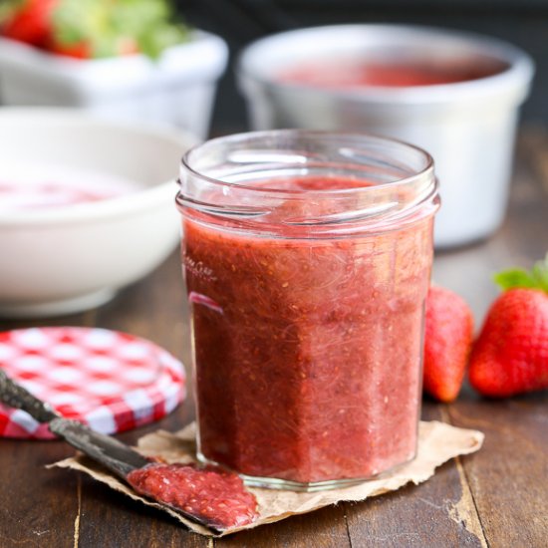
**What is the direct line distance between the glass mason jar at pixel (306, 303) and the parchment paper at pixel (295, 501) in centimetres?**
6.4cm

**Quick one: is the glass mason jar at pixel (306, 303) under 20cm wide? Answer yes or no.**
Yes

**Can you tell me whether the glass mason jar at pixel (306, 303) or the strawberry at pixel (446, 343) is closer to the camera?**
The glass mason jar

